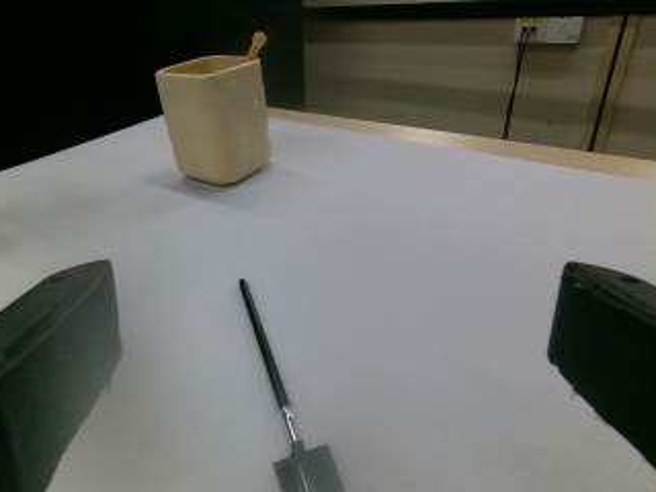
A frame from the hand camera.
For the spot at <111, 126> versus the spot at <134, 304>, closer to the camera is the spot at <134, 304>.
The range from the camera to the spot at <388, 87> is 63.7 inches.
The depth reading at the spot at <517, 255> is 12.4 inches.
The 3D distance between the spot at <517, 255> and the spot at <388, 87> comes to 56.2 inches.
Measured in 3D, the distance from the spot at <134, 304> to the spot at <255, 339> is 3.7 inches.
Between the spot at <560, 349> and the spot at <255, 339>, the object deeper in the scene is the spot at <255, 339>.
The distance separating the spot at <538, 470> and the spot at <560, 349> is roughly 5.1 inches.
